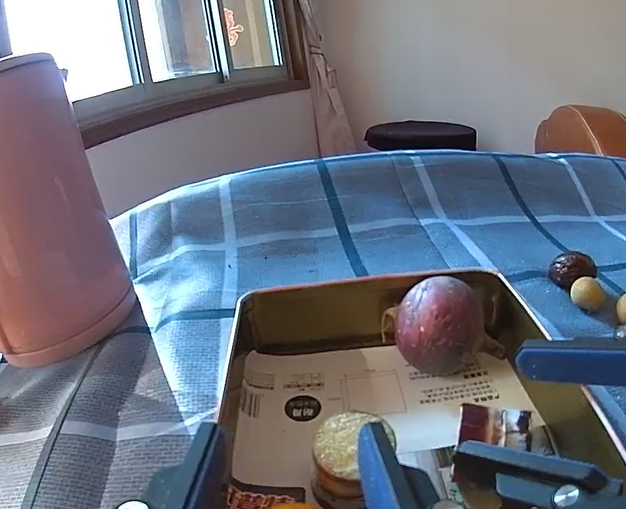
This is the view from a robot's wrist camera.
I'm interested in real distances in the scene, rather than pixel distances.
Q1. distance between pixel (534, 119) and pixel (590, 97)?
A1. The distance separating pixel (534, 119) and pixel (590, 97) is roughly 0.41 m.

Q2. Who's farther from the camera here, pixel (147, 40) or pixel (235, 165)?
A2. Between pixel (147, 40) and pixel (235, 165), the object deeper in the scene is pixel (235, 165).

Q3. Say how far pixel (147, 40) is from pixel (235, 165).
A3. As the crow flies, pixel (147, 40) to pixel (235, 165) is 0.67 m.

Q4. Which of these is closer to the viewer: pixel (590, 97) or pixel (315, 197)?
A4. When pixel (590, 97) and pixel (315, 197) are compared by distance to the camera, the closer is pixel (315, 197).

